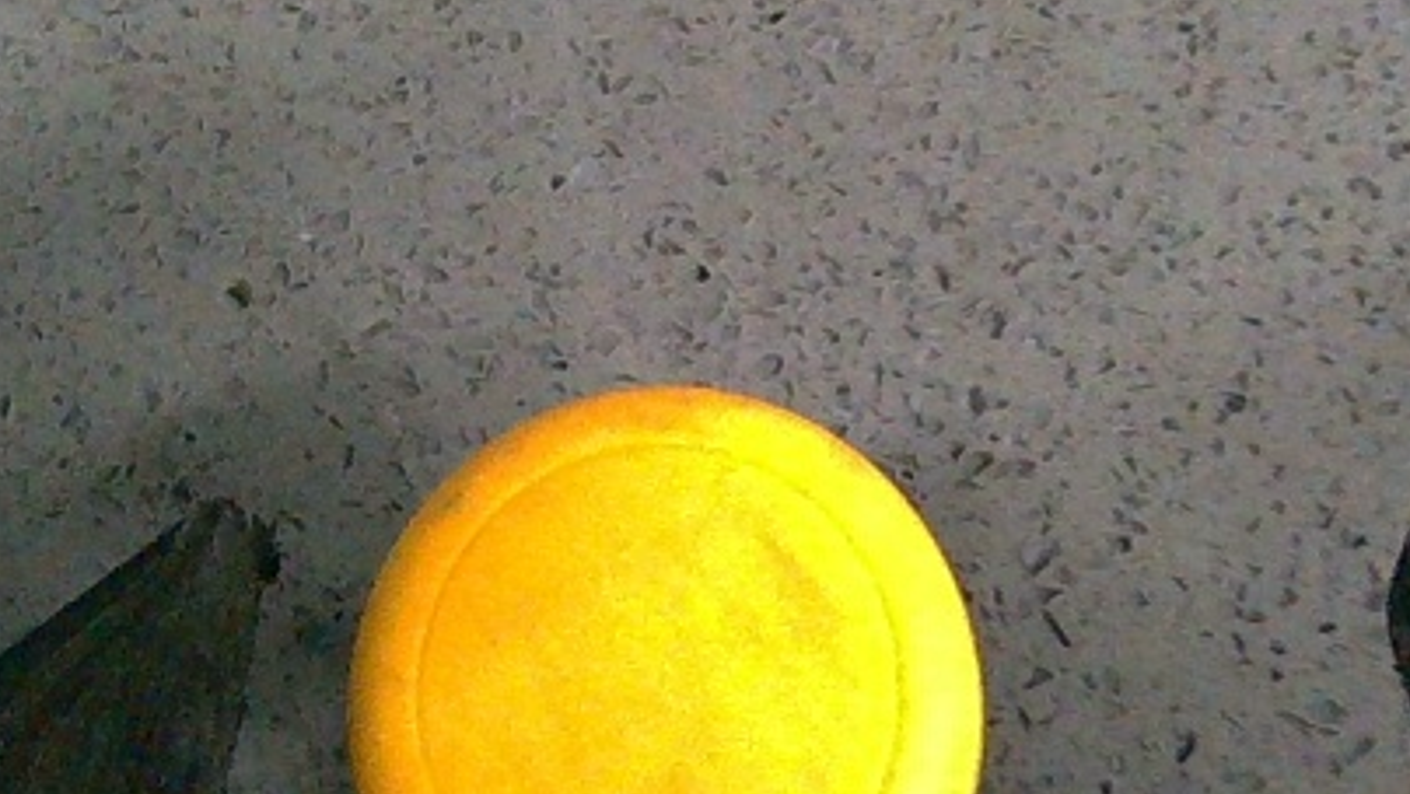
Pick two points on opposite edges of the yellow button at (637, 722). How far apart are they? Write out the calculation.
Physical size ≈ 3.6 cm
Edges: (351, 722), (981, 722)
Apparent size = 981 - 351 = 630 px
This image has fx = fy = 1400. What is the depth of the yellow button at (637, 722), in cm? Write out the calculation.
Depth = focal length × physical size / apparent size = 1400 × 3.6 / 630 = 8.0 cm
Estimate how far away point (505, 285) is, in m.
0.171
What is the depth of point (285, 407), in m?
0.165
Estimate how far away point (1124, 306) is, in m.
0.165
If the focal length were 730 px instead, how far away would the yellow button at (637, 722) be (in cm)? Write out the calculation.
Depth = focal length × physical size / apparent size = 730 × 3.6 / 630 = 4.2 cm
